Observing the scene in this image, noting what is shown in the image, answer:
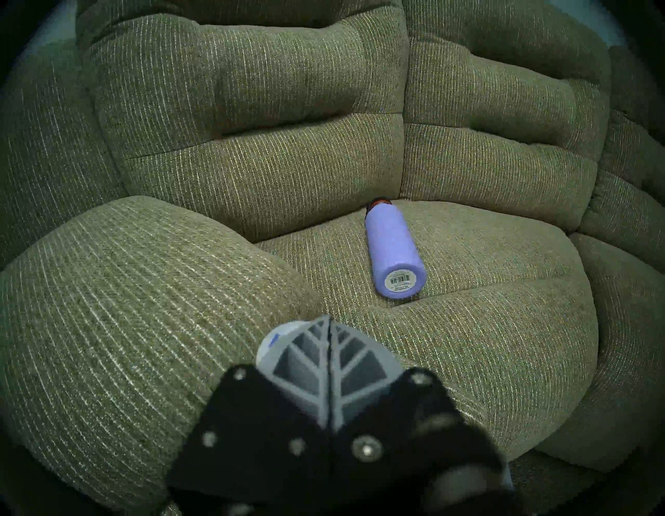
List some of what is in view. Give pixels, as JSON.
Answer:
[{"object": "white cap", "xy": [277, 334]}]

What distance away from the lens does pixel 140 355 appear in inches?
5.66

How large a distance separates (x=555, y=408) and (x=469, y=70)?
73.6 cm

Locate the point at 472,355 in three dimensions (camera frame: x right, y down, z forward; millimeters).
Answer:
(182, 127, 305)

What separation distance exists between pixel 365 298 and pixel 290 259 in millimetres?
156

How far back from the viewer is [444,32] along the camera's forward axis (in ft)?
1.698

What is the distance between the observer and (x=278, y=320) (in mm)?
206

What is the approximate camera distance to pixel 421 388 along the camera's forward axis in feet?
0.239

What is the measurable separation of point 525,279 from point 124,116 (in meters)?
0.719

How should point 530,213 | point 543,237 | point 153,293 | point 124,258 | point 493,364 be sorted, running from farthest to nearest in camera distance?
point 530,213 > point 543,237 > point 493,364 > point 124,258 > point 153,293

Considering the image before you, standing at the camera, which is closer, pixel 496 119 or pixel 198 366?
pixel 198 366

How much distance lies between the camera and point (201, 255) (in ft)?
0.715

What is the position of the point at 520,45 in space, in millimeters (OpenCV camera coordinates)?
(504, -558, 505)

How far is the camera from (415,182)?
677 mm

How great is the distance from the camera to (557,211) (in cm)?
62.8

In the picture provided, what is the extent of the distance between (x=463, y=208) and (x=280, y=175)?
0.479m

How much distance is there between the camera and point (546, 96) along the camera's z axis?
527mm

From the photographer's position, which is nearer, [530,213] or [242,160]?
[242,160]
